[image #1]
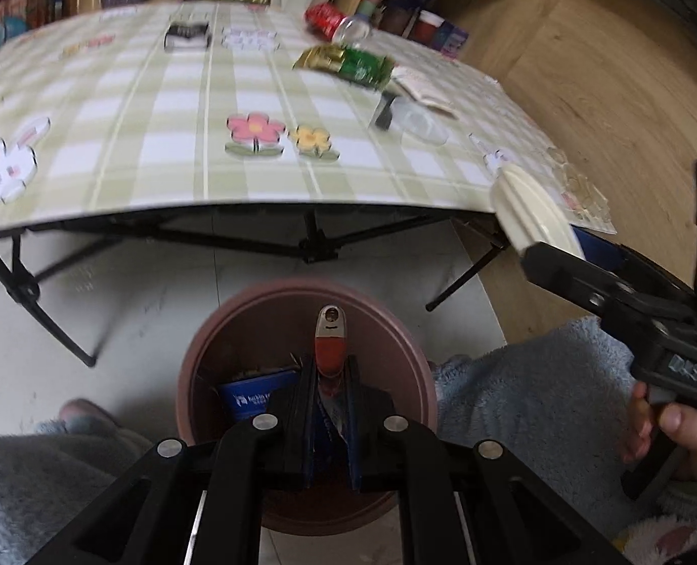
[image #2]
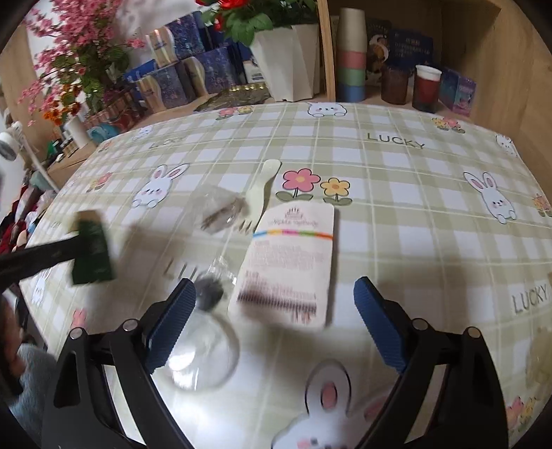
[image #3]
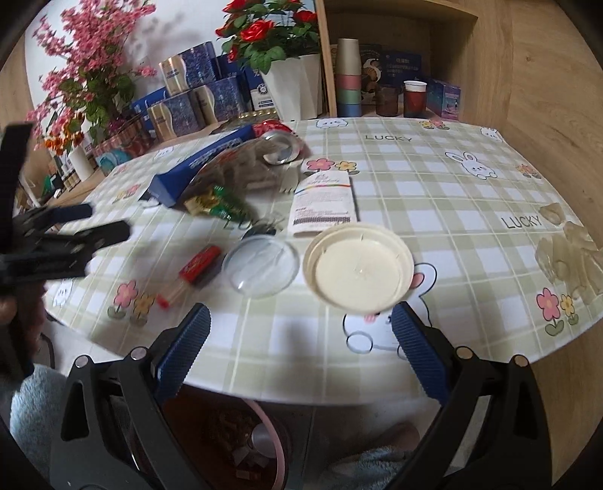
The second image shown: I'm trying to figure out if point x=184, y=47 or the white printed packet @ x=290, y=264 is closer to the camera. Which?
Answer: the white printed packet @ x=290, y=264
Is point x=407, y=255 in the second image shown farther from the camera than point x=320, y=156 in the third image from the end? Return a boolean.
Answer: false
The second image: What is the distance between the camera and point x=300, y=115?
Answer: 340 millimeters
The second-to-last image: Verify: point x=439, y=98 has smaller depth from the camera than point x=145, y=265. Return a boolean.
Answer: false
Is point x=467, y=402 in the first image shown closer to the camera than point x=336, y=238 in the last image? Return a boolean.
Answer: false
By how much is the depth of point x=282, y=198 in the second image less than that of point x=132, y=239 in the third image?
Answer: 57 millimeters
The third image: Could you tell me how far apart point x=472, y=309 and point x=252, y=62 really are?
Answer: 586 millimeters
